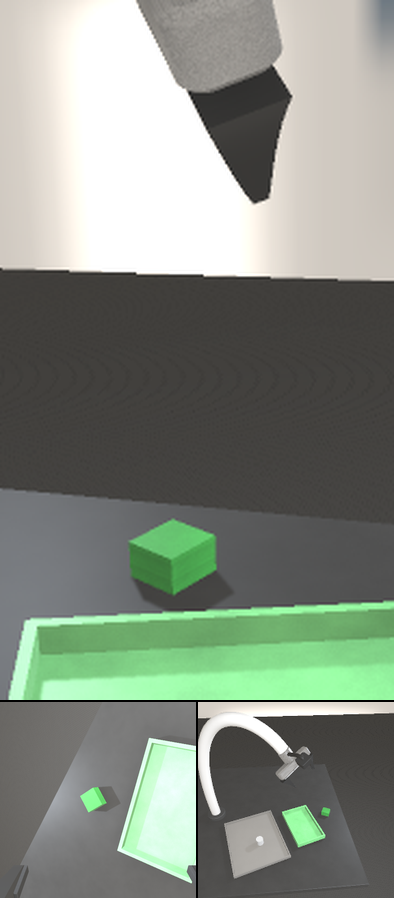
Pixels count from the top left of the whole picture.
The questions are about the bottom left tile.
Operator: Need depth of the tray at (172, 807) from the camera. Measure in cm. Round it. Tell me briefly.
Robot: The distance from the camera to the tray at (172, 807) is 38 centimeters.
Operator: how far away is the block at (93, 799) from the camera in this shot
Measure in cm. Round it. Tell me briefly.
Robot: The camera is separated from the block at (93, 799) by 43 centimeters.
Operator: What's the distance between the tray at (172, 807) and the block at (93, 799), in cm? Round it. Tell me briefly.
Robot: Between the tray at (172, 807) and the block at (93, 799), the distance is 15 centimeters.
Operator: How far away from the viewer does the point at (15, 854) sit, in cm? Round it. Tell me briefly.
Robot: The camera sees the point at (15, 854) at a depth of 191 centimeters.
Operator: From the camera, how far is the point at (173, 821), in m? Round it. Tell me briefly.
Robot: The point at (173, 821) has a depth from the camera of 0.39 meters.
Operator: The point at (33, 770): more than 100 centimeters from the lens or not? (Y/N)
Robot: Y.
